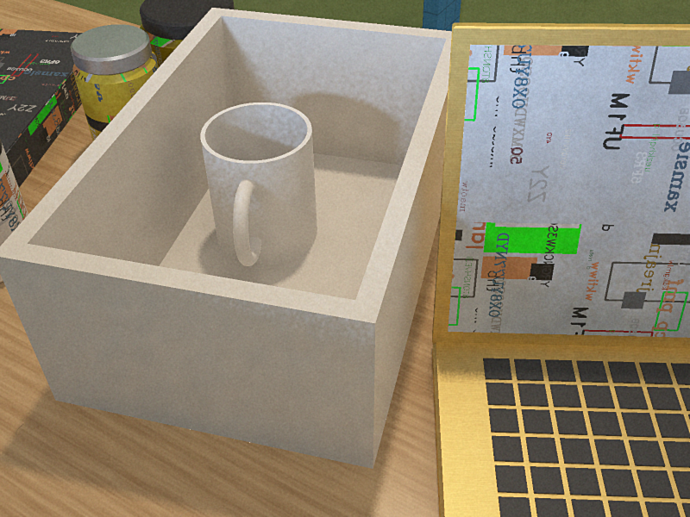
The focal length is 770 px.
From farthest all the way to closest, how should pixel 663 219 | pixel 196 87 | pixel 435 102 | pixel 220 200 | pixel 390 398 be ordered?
pixel 196 87 > pixel 220 200 > pixel 435 102 > pixel 390 398 > pixel 663 219

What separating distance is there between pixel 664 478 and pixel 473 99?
0.742 feet

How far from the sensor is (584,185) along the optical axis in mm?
425

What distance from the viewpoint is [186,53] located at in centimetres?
54.9

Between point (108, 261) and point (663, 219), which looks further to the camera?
point (663, 219)

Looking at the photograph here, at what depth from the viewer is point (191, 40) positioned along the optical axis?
564mm

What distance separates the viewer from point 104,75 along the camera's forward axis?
0.594 metres

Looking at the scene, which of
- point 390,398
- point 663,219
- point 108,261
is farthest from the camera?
point 390,398

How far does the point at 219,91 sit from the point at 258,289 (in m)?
0.292

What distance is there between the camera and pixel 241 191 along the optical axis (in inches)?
19.34

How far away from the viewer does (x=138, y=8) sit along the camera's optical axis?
231.2 cm

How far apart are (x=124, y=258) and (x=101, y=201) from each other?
0.053 meters

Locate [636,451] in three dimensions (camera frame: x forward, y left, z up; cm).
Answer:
(42.4, -16.0, -10.6)

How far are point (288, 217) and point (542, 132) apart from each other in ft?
0.635

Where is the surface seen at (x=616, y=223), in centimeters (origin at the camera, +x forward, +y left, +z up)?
(43.6, -15.4, 2.0)

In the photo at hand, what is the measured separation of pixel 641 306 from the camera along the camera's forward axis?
0.464 meters

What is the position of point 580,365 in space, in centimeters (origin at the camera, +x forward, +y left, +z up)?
(46.9, -14.4, -6.6)

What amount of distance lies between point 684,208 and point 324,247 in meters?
0.248

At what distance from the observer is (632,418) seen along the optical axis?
44.0 cm

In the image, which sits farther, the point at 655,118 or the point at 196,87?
the point at 196,87

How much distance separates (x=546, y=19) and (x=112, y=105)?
6.119 feet

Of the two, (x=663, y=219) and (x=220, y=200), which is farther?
(x=220, y=200)

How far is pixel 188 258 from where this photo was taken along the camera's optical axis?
56.3 cm
